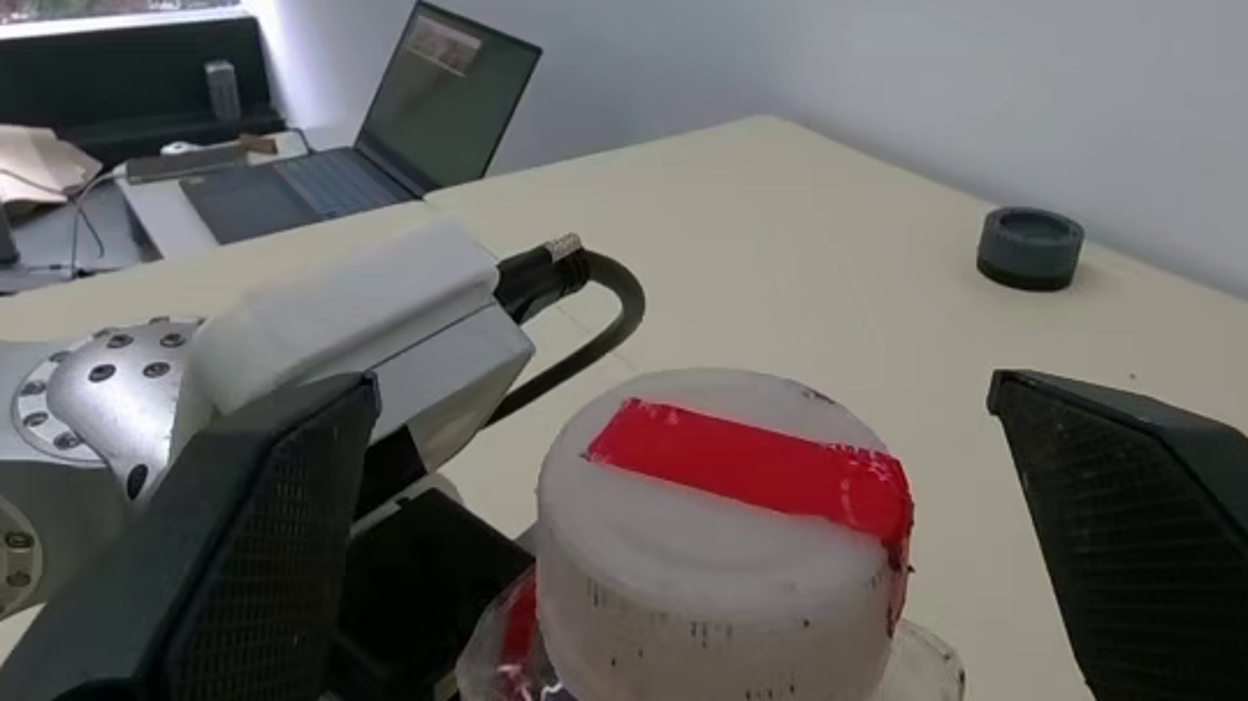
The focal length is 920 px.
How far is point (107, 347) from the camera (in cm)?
21.2
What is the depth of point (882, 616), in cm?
8.4
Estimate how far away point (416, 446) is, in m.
0.140
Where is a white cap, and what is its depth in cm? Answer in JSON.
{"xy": [722, 627], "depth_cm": 7.6}
